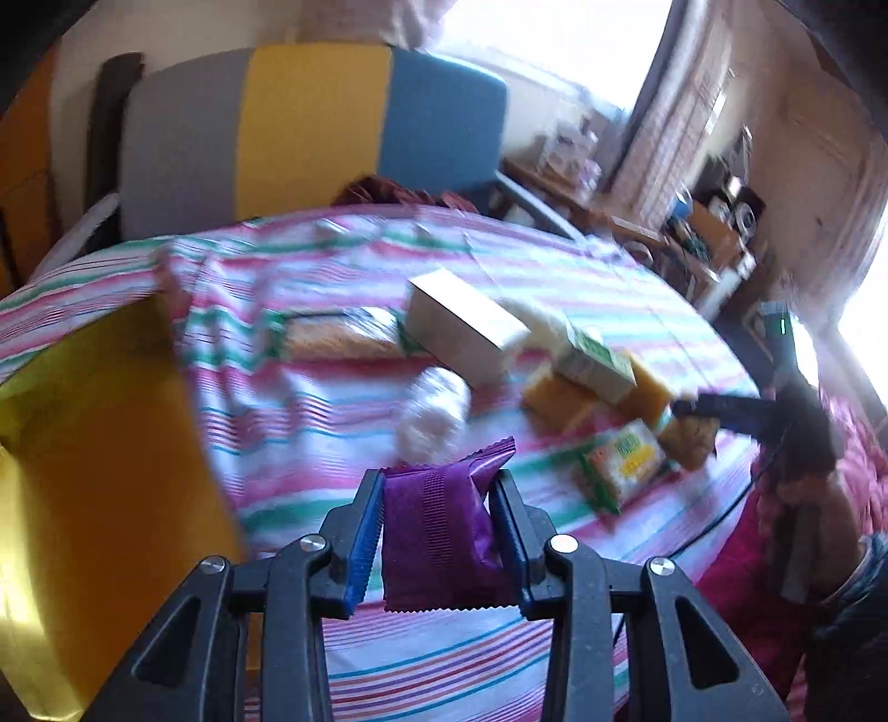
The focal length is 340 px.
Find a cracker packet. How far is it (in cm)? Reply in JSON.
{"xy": [338, 339], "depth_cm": 25.8}
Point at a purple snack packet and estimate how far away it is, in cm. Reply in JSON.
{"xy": [435, 534], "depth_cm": 9.0}
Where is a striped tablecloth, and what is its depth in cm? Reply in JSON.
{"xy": [344, 445], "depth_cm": 22.0}
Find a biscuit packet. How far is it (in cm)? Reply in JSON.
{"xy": [624, 464], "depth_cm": 24.3}
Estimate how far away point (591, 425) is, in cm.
29.5
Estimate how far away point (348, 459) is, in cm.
21.3
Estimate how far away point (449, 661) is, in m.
0.14
